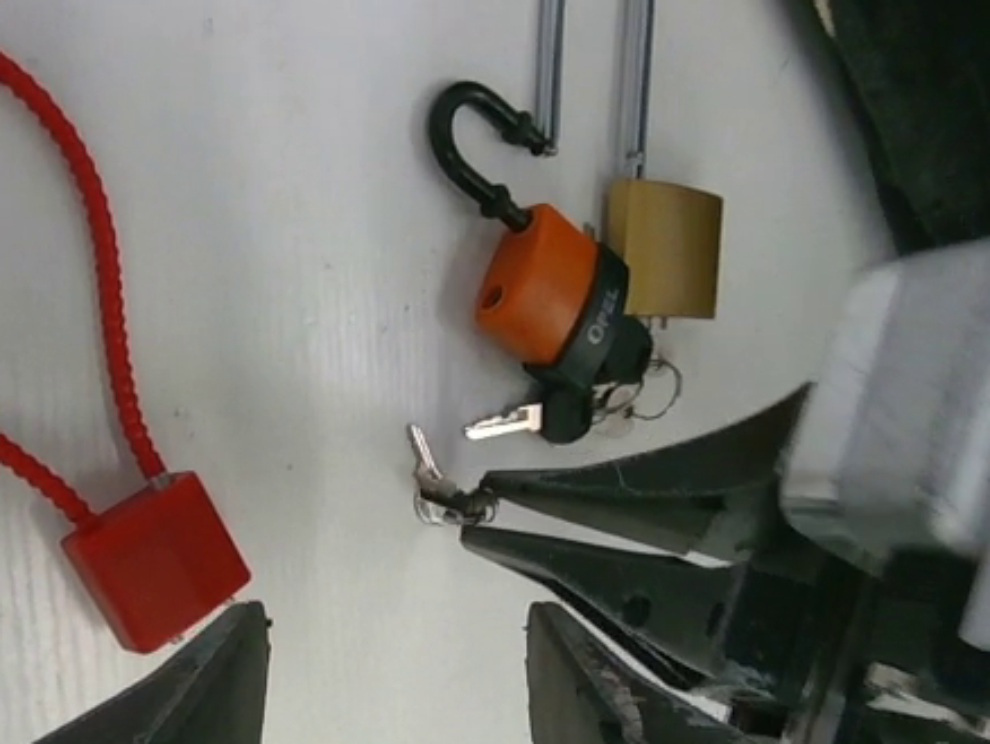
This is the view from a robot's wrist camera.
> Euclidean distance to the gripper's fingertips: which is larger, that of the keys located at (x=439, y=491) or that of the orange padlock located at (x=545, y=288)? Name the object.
the orange padlock
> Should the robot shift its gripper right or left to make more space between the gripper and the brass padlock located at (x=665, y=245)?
left
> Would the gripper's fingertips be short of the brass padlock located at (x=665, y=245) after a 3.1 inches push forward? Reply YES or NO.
YES
